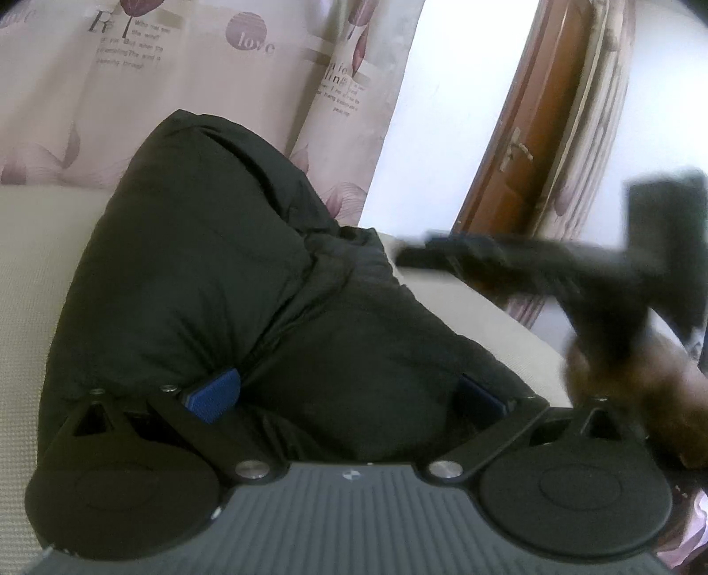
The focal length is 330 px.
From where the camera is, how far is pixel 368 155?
703mm

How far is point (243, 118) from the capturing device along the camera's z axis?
0.51 m

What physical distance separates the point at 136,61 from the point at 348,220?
1.939 ft

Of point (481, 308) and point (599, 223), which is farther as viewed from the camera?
point (599, 223)

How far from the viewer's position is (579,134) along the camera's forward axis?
3.612 feet

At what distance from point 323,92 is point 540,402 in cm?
59.6

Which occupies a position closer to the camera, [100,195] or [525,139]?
[100,195]

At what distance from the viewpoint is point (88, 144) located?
35.0 cm

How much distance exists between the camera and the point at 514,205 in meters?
1.16

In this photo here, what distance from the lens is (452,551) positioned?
0.04m

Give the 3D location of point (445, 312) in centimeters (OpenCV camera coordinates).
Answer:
(15.5, 3.0, 52.4)

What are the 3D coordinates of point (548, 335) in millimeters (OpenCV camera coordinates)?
(1043, 216, 1503)

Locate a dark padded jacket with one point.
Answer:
[213, 274]

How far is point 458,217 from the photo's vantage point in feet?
3.42

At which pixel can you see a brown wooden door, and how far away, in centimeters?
(522,132), 96.0 centimeters

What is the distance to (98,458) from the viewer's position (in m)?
0.05

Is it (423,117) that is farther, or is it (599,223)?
(599,223)

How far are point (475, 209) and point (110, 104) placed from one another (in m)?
1.05

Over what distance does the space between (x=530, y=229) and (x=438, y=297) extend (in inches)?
37.59
